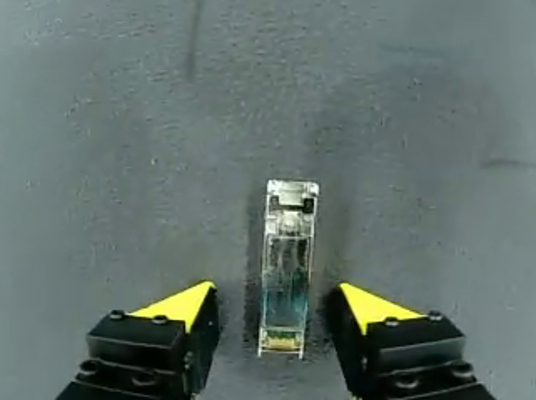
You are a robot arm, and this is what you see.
Width of the optical module greater than 3.7 cm?
No.
How far away from the viewer does the optical module sit? I need it in centimeters.
Around 10.2 cm.
Need depth of the black mat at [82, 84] from the camera. I need it in centimeters.
Around 10.9 cm.
